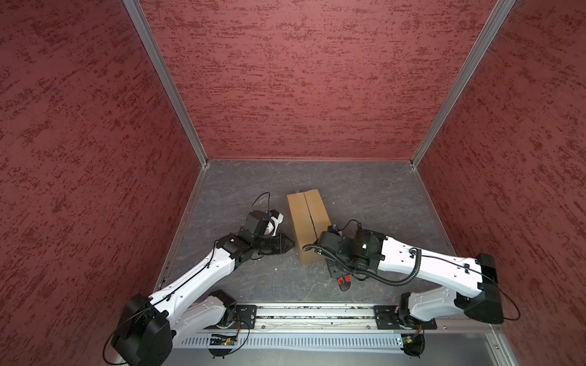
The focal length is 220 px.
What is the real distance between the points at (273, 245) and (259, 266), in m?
0.226
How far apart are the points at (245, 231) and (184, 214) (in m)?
0.599
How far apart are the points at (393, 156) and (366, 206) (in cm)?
39.4
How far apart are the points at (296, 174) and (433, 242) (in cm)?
70.4
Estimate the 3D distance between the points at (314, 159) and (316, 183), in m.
0.190
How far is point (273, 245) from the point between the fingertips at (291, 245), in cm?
10.9
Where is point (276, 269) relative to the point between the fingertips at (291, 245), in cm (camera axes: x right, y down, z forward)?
-6.1, 11.5, 6.7
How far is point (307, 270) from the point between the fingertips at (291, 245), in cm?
14.7
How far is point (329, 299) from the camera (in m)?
0.795
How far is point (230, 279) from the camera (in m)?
0.838
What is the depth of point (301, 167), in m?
1.206
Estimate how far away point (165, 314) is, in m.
0.411
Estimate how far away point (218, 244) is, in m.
0.572
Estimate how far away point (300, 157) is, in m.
1.262
